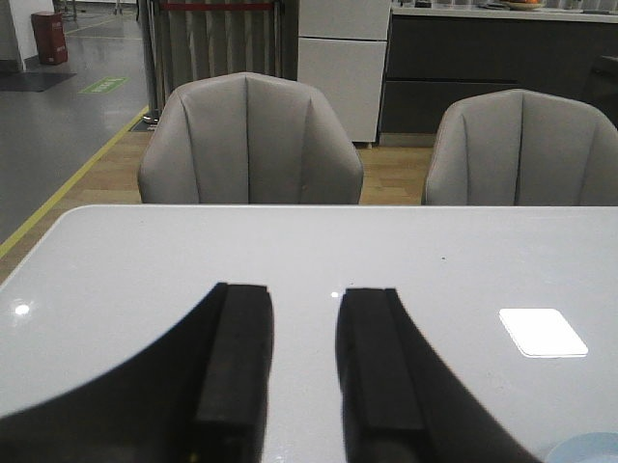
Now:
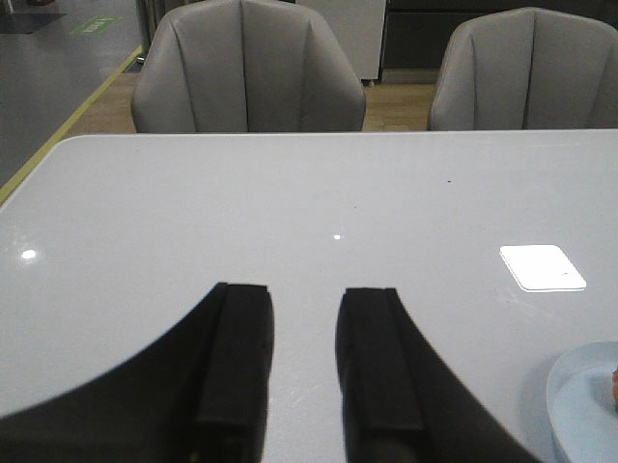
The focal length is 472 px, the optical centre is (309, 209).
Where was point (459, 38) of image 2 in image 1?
[451, 117]
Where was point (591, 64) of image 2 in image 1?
[577, 144]
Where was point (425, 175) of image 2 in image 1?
[420, 251]
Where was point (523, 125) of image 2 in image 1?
[515, 201]
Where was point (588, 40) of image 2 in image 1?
[574, 121]
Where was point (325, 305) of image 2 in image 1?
[321, 388]
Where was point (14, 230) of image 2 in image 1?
[19, 302]
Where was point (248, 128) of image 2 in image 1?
[249, 196]
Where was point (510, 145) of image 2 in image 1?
[501, 222]
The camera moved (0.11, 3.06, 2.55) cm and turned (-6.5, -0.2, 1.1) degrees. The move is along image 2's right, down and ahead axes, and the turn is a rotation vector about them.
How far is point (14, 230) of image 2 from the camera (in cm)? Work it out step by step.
Same point in image 1: (19, 302)
Lens distortion: small
Without the rotation = (19, 302) rotated by (6.5, 0.2, -1.1) degrees = (27, 253)
Shift in y = 253 - 230 = 23 px
Pixels from centre = 253 - 209 = 44 px
Depth = (focal length * move down - pixels from centre * move ahead) / shift = (472 * 3.06 - 44 * 2.55) / 23 = (1444.32 - 112.2) / 23 = 1332.12 / 23 = 57.9 cm
